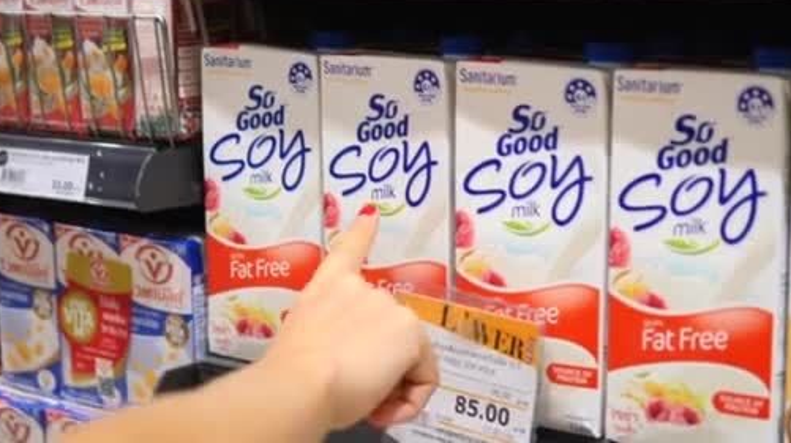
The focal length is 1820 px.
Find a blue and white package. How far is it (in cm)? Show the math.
Position in the image: (27, 301)
Endpoints: (18, 216), (35, 391)
Size in pixels = √((35 − 18)² + (391 − 216)²) = 176 px
Actual size ≈ 11.4 cm
Depth = focal length × actual size / size in pixels = 1820 × 11.4 / 176 = 117.9 cm
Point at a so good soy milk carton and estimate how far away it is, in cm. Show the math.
Position in the image: (537, 216)
Endpoints: (515, 62), (569, 431)
Size in pixels = √((569 − 515)² + (431 − 62)²) = 373 px
Actual size ≈ 19.3 cm
Depth = focal length × actual size / size in pixels = 1820 × 19.3 / 373 = 94.2 cm
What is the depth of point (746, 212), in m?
0.880
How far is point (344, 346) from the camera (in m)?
0.814
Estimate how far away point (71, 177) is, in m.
1.094
